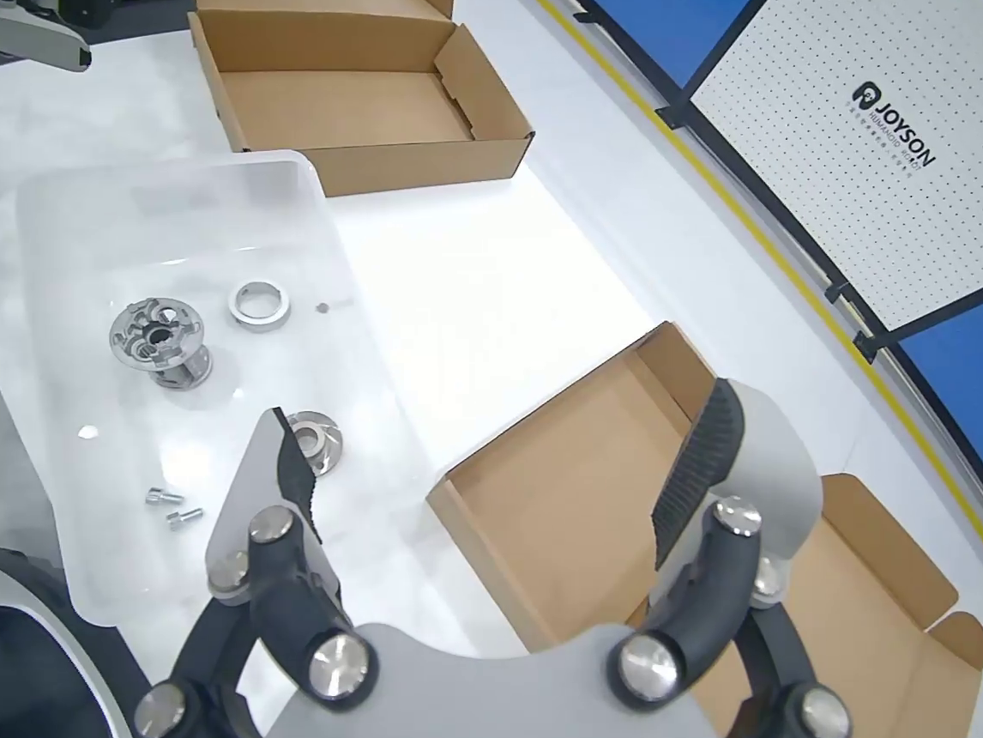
[request] How far is the toothed hub near (159, 338) from the open cardboard box near (352, 102)? (in cm) No need to be exact.
[reply] 37 centimeters.
[request] Ignore everything else; how wide is the toothed hub near (159, 338)? (in cm) No need to be exact.
[reply] 7 centimeters.
[request] distance from camera to the open cardboard box? (in cm) No need to be exact.
[reply] 49 centimeters.
